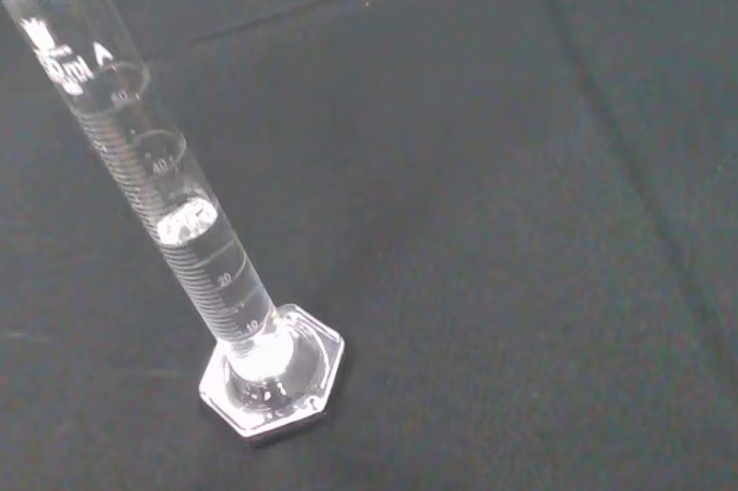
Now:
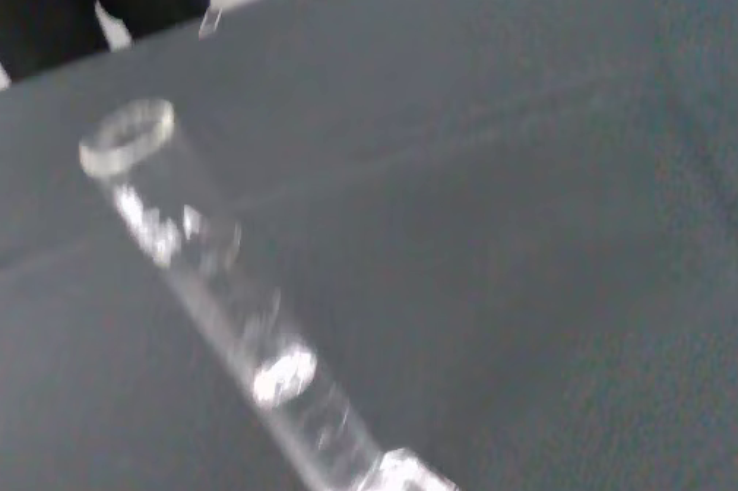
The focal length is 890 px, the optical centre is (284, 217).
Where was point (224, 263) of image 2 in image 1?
[134, 99]
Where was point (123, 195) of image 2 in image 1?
[32, 29]
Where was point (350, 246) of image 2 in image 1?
[233, 116]
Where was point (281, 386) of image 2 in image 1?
[185, 228]
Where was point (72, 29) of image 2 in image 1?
out of view
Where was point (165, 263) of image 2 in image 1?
[74, 101]
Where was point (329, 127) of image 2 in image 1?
[206, 3]
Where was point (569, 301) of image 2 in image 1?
[442, 158]
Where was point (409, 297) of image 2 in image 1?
[293, 161]
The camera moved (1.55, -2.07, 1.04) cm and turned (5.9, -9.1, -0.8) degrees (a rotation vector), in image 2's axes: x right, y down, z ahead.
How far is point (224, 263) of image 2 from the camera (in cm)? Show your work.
Same point in image 1: (134, 99)
Lens distortion: small
Without the rotation = (134, 99) rotated by (-5.9, 9.1, 0.8) degrees = (278, 191)
Shift in y = 191 - 263 = -72 px
Pixels from centre = 191 - 217 = -26 px
Depth = (focal length · move down - pixels from centre · move ahead) / shift = (890 · (-2.07) - (-26) · 1.04) / (-72) = (-1842.3 - (-27.04)) / (-72) = -1815.26 / (-72) = 25.2 cm
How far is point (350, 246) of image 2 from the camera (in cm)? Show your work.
Same point in image 1: (233, 116)
Lens distortion: small
Without the rotation = (233, 116) rotated by (-5.9, 9.1, 0.8) degrees = (375, 208)
Shift in y = 208 - 246 = -38 px
Pixels from centre = 208 - 217 = -9 px
Depth = (focal length · move down - pixels from centre · move ahead) / shift = (890 · (-2.07) - (-9) · 1.04) / (-38) = (-1842.3 - (-9.36)) / (-38) = -1832.94 / (-38) = 48.2 cm
